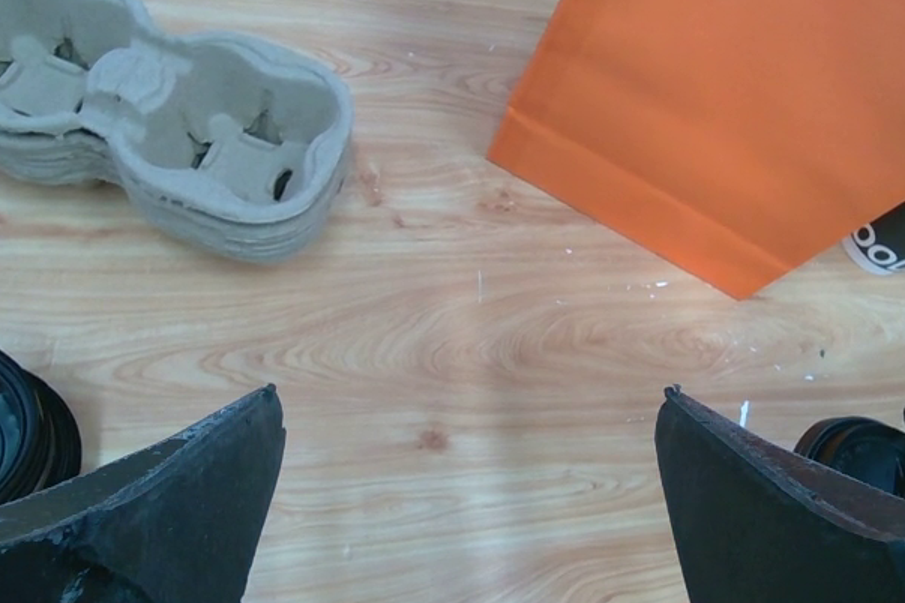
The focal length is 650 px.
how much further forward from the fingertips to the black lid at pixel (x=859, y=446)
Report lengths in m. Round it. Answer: About 0.07 m.
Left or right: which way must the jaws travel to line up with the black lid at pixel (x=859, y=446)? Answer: Right.
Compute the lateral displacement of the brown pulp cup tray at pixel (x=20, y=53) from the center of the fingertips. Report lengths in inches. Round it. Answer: Left by 10 in.
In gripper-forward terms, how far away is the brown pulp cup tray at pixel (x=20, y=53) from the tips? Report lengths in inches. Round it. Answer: About 10 in.
